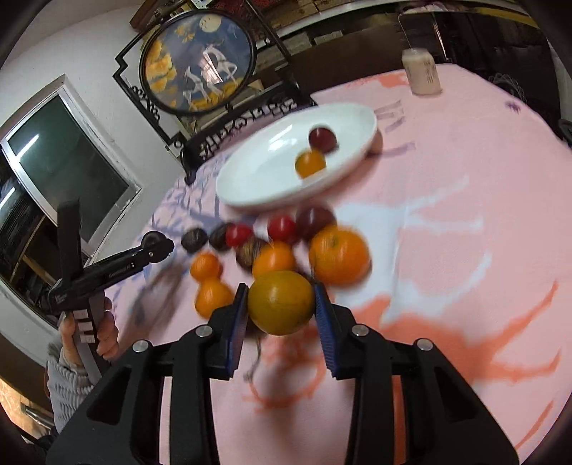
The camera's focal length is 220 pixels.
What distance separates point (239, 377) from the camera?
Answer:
14.2 cm
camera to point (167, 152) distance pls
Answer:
132.0 cm
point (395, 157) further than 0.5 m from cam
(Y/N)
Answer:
N
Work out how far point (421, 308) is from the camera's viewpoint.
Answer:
11.5 cm
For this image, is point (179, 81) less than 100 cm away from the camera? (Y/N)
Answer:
Y
